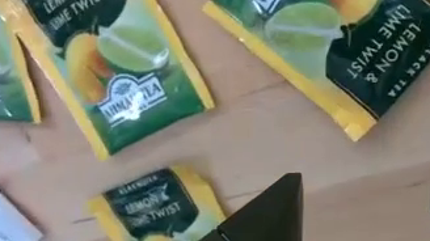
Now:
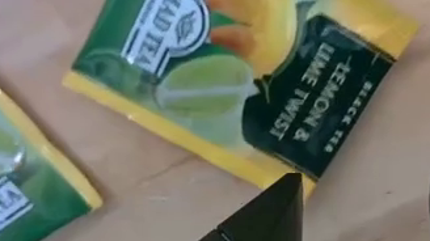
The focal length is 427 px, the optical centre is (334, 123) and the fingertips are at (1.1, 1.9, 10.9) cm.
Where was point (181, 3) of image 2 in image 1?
out of view
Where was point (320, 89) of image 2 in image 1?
[392, 42]
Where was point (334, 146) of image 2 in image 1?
[397, 92]
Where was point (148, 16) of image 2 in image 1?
out of view
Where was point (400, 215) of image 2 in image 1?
out of view
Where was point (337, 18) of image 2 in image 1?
out of view
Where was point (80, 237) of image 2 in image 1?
[194, 130]
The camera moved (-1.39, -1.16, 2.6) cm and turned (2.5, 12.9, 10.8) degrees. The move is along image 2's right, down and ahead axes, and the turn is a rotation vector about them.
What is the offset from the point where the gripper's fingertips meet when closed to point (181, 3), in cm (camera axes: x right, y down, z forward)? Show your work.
In image 1: out of view, so can't triangulate
Estimated depth ≈ 11.1 cm
Right of the camera = (x - centre x) × depth / focal length = (181 - 334) × 11.1 / 427 = -4.0 cm
Down from the camera = (y - centre y) × depth / focal length = (3 - 123) × 11.1 / 427 = -3.1 cm
From the fingertips = (right, down, depth) - fingertips = (-4.0, -3.1, 11.1) - (1.1, 1.9, 10.9) = (-5.1, -5.0, 0.2) cm
Between the fingers? no
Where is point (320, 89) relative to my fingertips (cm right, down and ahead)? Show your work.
In image 1: (392, 42)
Lens distortion: small
Corrected for the turn = (392, 42) rotated by (-2.5, -12.9, -10.8) degrees = (282, 61)
Disparity in x = 282 - 320 = -38 px
Pixels from centre = 282 - 334 = -52 px
Depth = (focal length × move right - pixels from centre × move ahead) / disparity = (427 × (-1.39) - (-52) × 2.6) / (-38) = (-593.53 - (-135.2)) / (-38) = -458.33 / (-38) = 12.1 cm
Right of the camera = (x - centre x) × depth / focal length = (320 - 334) × 12.1 / 427 = -0.4 cm
Down from the camera = (y - centre y) × depth / focal length = (89 - 123) × 12.1 / 427 = -1.0 cm
From the fingertips = (right, down, depth) - fingertips = (-0.4, -1.0, 12.1) - (1.1, 1.9, 10.9) = (-1.5, -2.9, 1.2) cm
Between the fingers? no
